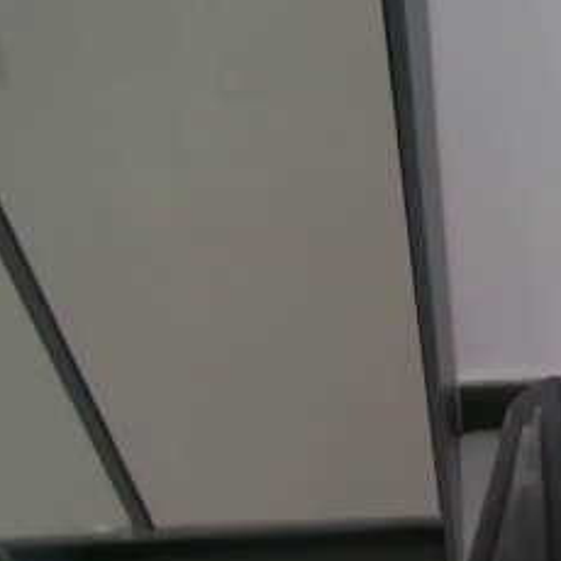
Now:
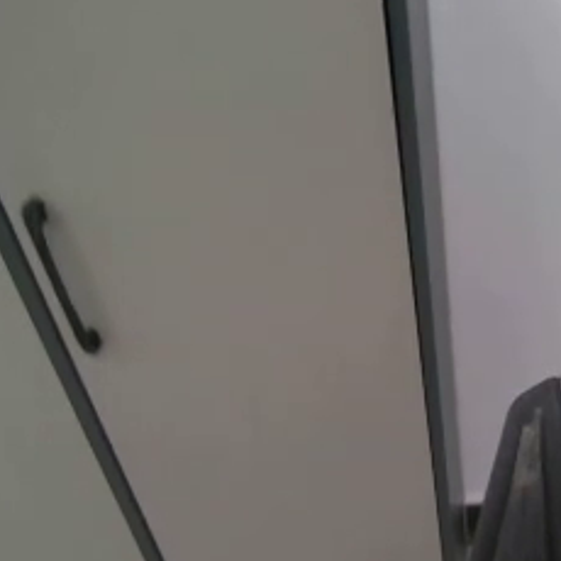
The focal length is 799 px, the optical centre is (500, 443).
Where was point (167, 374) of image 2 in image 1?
[77, 120]
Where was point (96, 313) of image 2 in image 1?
out of view
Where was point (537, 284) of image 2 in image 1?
[540, 100]
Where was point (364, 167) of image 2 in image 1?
out of view
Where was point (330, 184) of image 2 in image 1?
out of view
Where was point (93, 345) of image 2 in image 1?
out of view
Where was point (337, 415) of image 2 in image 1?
[293, 183]
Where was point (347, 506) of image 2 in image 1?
[310, 316]
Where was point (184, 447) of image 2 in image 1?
[106, 230]
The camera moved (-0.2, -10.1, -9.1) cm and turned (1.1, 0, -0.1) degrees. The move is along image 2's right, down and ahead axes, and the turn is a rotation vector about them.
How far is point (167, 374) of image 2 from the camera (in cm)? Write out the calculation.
Match in image 1: (77, 120)
Lens distortion: too large to triangulate
Depth: about 45.1 cm
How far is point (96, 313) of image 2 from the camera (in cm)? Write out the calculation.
Match in image 1: out of view, so can't triangulate
Depth: about 42.5 cm
